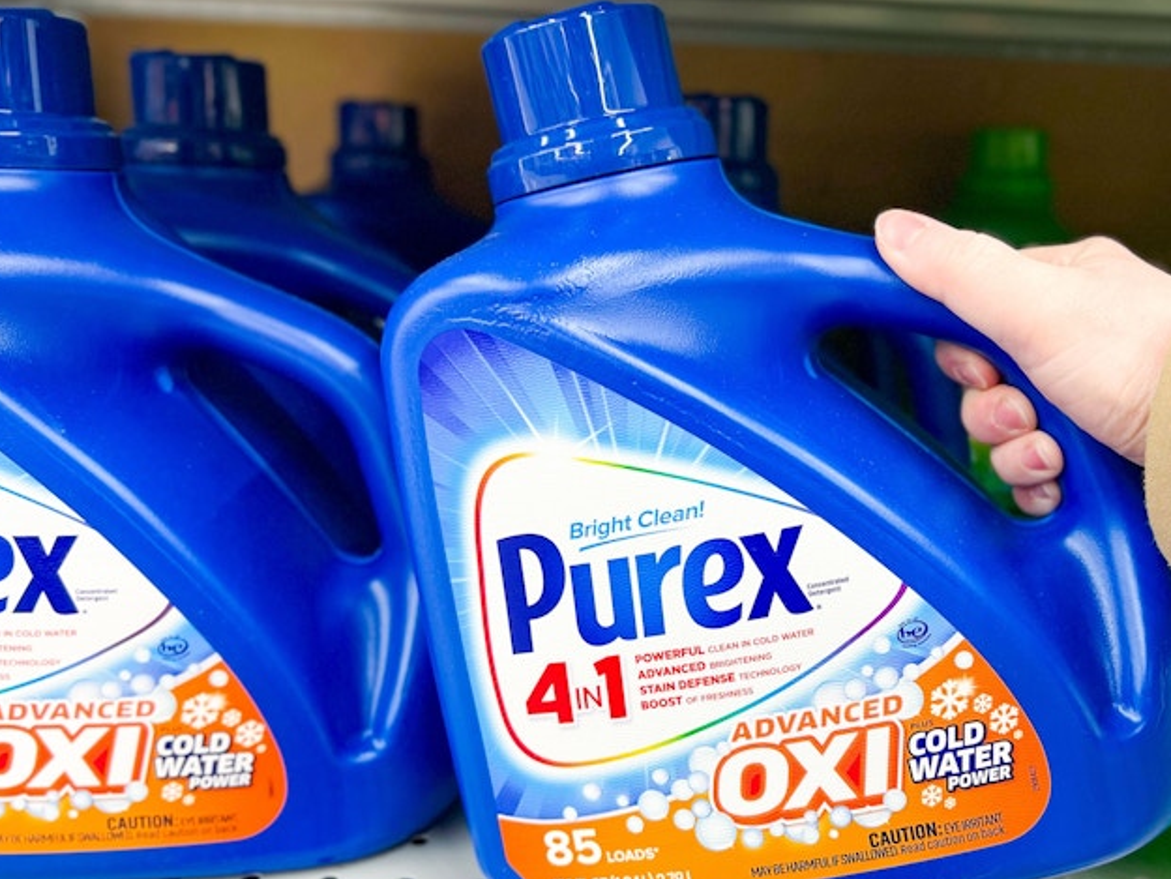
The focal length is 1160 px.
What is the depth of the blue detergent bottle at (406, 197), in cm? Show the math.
Edge pixels: (339, 102), (434, 264)
Physical size ≈ 12.4 cm
Size in pixels = √((434 − 339)² + (264 − 102)²) = 188 px
Distance = focal length × physical size / size in pixels = 1160 × 12.4 / 188 = 76.5 cm
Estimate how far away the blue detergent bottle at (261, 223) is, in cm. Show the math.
Edge pixels: (164, 50), (368, 333)
Physical size ≈ 19.4 cm
Size in pixels = √((368 − 164)² + (333 − 50)²) = 349 px
Distance = focal length × physical size / size in pixels = 1160 × 19.4 / 349 = 64.5 cm
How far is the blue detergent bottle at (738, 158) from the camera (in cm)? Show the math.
Edge pixels: (713, 93), (777, 212)
Physical size ≈ 7.7 cm
Size in pixels = √((777 − 713)² + (212 − 93)²) = 135 px
Distance = focal length × physical size / size in pixels = 1160 × 7.7 / 135 = 66.2 cm
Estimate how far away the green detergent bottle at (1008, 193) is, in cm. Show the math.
Edge pixels: (946, 215), (1057, 215)
Physical size ≈ 7.3 cm
Size in pixels = 1057 − 946 = 111 px
Distance = focal length × physical size / size in pixels = 1160 × 7.3 / 111 = 76.3 cm
